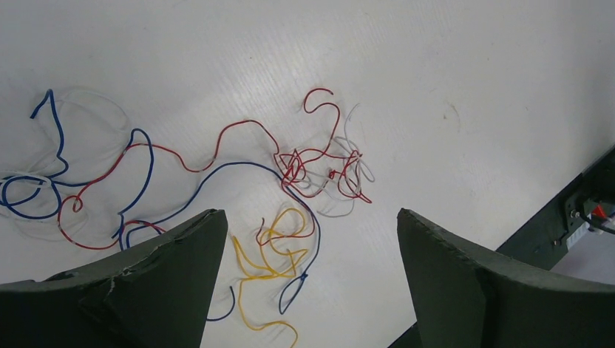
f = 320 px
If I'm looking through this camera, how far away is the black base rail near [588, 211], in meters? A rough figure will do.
0.51 meters
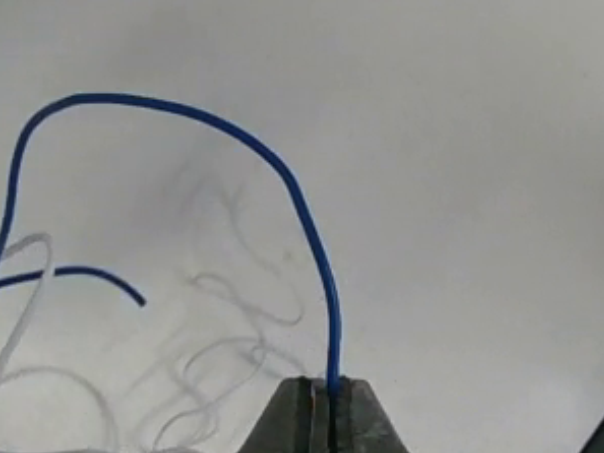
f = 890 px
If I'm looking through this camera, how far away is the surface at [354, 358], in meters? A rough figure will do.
0.49 meters
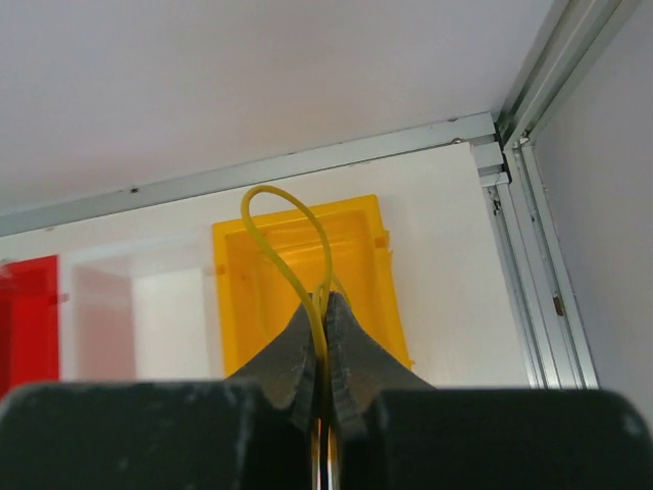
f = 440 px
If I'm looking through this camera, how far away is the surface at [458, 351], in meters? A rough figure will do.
0.34 meters
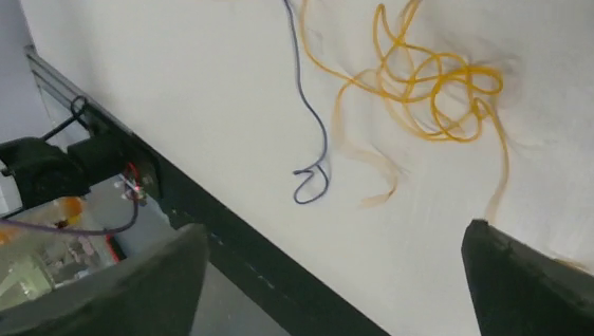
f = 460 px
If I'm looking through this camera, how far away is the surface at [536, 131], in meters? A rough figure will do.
0.22 meters
